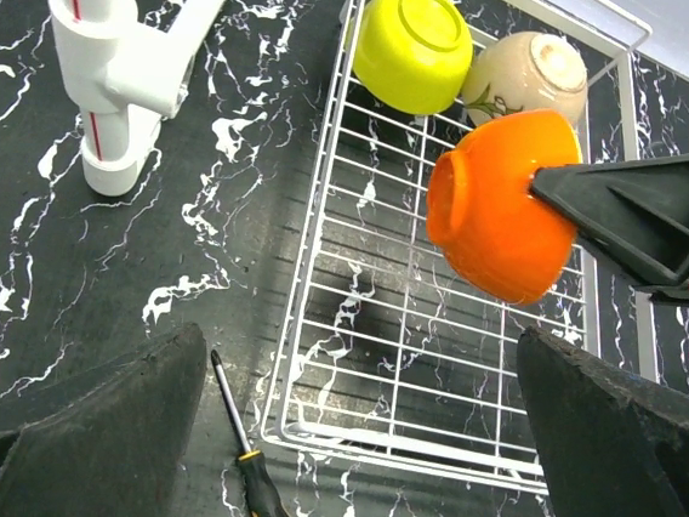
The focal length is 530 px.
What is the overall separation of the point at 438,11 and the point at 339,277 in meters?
0.23

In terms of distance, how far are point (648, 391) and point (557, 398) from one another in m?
0.03

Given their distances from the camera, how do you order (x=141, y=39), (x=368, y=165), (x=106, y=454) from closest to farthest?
(x=106, y=454), (x=141, y=39), (x=368, y=165)

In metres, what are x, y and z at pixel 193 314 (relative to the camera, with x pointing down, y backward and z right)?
(0.040, -0.371, -0.105)

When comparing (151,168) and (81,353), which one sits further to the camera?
(151,168)

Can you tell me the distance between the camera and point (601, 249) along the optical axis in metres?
0.26

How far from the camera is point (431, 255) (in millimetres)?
458

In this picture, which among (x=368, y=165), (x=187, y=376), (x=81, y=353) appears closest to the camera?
(x=187, y=376)

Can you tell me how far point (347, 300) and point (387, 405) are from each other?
3.43 inches

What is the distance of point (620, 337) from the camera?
0.50 m

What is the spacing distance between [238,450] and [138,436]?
262mm

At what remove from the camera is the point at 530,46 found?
0.43 metres

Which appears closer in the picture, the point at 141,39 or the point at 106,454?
the point at 106,454

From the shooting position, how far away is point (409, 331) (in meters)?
0.42

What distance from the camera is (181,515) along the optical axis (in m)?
0.33

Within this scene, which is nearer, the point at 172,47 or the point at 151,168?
the point at 172,47

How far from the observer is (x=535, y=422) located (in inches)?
5.14

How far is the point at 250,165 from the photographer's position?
1.401 feet

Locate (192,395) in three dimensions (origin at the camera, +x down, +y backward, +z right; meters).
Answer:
(0.037, -0.141, -0.041)

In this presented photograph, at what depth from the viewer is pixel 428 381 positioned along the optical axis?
0.41 metres

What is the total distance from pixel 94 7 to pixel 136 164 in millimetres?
148

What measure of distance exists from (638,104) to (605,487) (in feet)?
2.23

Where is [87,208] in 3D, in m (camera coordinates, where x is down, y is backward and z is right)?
(-0.035, -0.372, -0.178)
